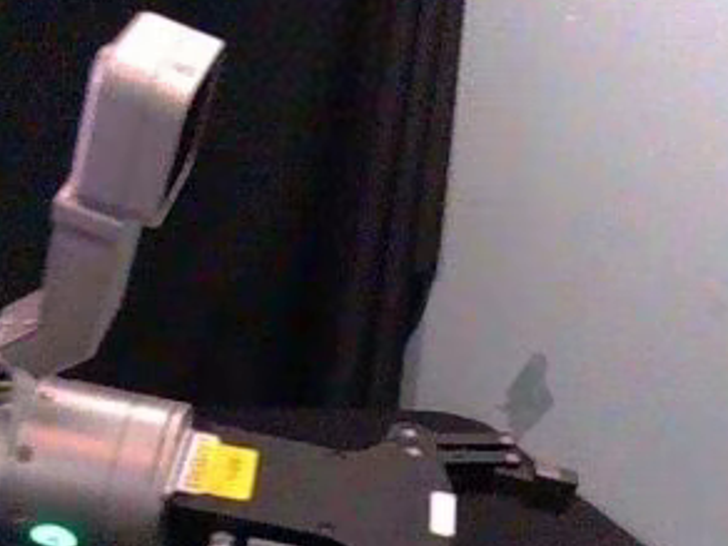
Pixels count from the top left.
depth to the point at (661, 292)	0.665 m
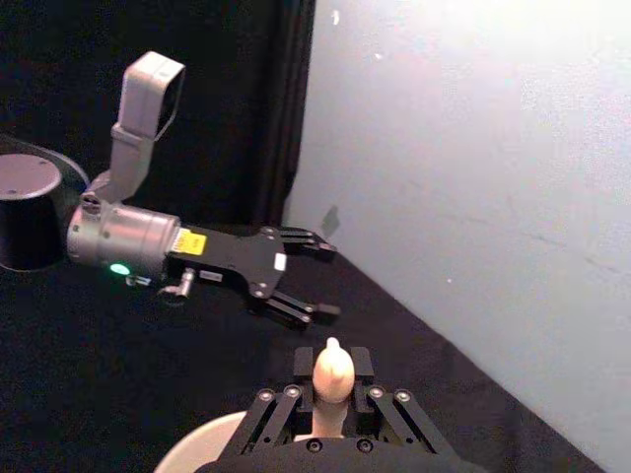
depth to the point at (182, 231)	0.337 m
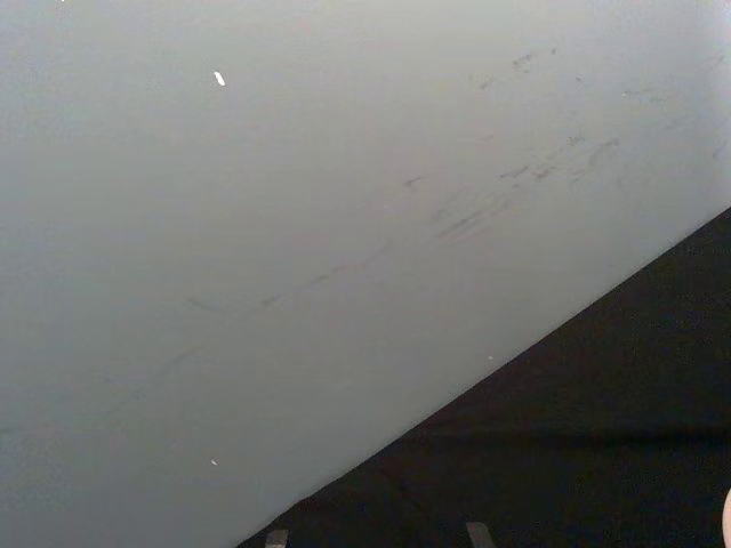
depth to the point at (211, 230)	0.346 m
